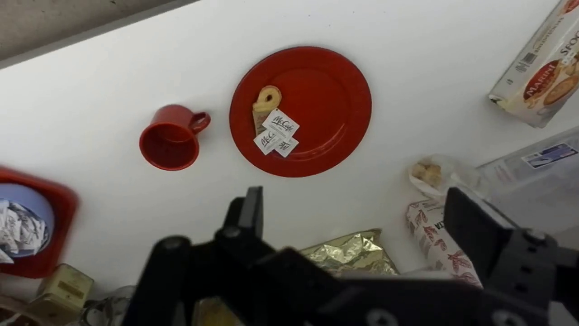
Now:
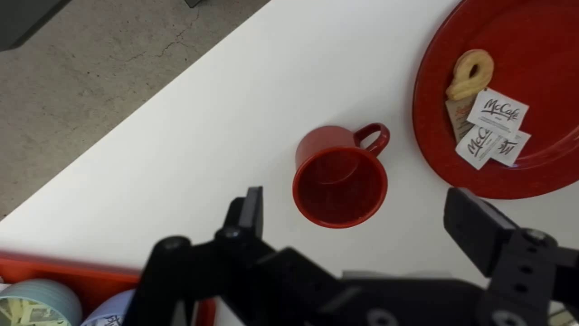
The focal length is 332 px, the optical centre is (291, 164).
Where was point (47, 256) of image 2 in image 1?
out of view
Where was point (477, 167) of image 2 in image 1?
[265, 153]
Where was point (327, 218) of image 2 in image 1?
[159, 162]
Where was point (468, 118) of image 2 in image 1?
[263, 124]
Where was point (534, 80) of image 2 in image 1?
[304, 112]
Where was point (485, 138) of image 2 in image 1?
[271, 138]
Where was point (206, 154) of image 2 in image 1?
[85, 101]
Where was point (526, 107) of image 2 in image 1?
[298, 125]
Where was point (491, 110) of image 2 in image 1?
[277, 122]
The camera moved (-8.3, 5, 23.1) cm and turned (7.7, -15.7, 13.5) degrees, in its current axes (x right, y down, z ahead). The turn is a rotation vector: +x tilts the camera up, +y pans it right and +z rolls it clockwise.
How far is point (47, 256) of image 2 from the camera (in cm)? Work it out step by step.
In image 1: out of view, so can't triangulate
Estimated depth ~ 44.8 cm
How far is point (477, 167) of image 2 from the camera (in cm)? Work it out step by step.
In image 1: (265, 153)
Lens distortion: small
Corrected for the turn = (265, 153) rotated by (-7.7, 15.7, -13.5) degrees = (360, 193)
Shift in x = 360 - 477 = -117 px
Pixels from centre = 360 - 291 = 69 px
Depth = (focal length * move right - pixels from centre * move ahead) / shift = (332 * (-8.3) - 69 * 23.1) / (-117) = (-2755.6 - 1593.9) / (-117) = -4349.5 / (-117) = 37.2 cm
